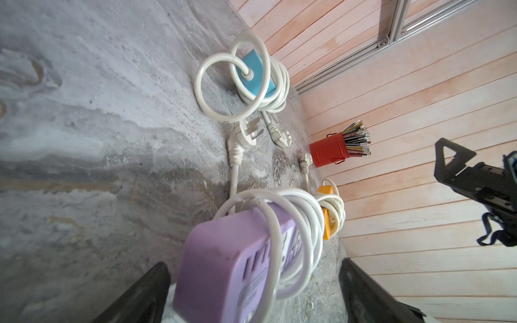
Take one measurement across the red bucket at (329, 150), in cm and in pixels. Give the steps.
True size ≈ 8.6 cm
Edge pixels: (324, 138), (333, 162)
Size in the image = √((333 − 324)² + (162 − 138)²) = 26 px
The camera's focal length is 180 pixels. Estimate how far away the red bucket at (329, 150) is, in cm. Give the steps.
Depth = focal length × true size / size in the image = 180 × 8.6 / 26 = 59.5 cm
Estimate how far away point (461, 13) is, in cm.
59.7
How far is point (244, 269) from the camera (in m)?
0.089
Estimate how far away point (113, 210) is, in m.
0.103
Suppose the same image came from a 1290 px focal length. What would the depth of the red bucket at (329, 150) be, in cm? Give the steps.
Depth = focal length × true size / size in the image = 1290 × 8.6 / 26 = 426.7 cm
